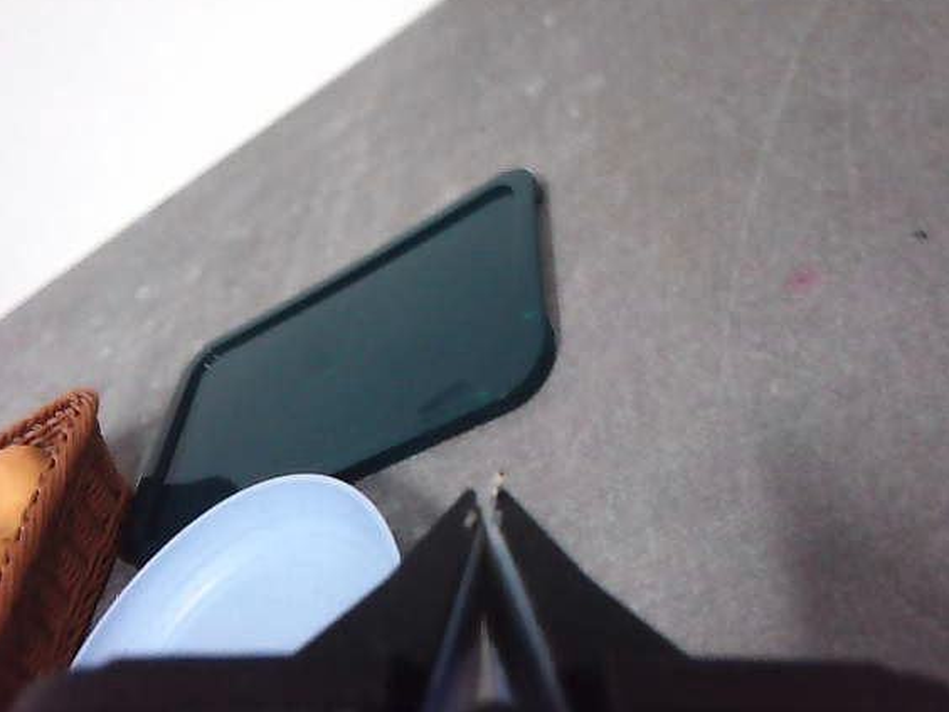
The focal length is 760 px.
If the robot turned its wrist camera as little as possible so that the wicker basket seen at (x=36, y=608) just slipped out of view, would it turn left or right?
right

If the image is split into two equal columns numbered 0 and 1 from the right, which holds the wicker basket seen at (x=36, y=608), column 1 or column 0?
column 1

